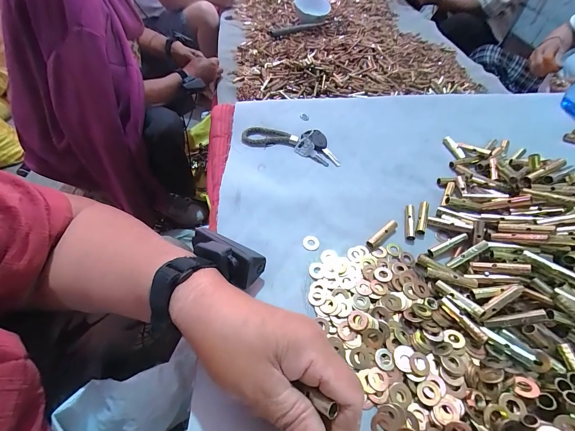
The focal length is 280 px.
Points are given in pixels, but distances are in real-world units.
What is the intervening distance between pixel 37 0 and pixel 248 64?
537 millimetres

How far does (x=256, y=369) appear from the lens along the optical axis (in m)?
0.16

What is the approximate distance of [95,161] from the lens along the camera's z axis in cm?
81.9

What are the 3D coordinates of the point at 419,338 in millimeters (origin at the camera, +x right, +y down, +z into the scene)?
(112, 104, 232)

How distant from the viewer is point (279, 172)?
34.7 centimetres

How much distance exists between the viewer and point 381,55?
0.91 m

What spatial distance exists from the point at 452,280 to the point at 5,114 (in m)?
2.12

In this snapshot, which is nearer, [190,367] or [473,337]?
[473,337]

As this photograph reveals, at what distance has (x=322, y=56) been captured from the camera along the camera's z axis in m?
0.93

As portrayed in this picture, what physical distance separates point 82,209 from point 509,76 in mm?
1424

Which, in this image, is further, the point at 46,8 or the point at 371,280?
the point at 46,8

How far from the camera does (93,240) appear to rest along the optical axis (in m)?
0.25

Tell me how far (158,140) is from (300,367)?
28.58 inches

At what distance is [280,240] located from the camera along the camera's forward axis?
0.969 ft

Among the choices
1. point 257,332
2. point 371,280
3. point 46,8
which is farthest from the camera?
point 46,8

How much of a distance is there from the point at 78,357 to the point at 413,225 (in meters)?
0.38

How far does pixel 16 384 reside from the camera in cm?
19.4

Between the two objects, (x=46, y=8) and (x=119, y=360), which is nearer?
(x=119, y=360)

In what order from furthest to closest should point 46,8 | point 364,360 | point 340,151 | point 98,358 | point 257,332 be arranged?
point 46,8
point 340,151
point 98,358
point 364,360
point 257,332

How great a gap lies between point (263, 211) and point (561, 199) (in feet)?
1.00

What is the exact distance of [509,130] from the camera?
405 millimetres

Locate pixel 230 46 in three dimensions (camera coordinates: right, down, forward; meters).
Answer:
(-0.213, -0.627, 1.024)

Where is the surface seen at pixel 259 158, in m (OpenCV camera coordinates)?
(-0.038, -0.076, 0.367)
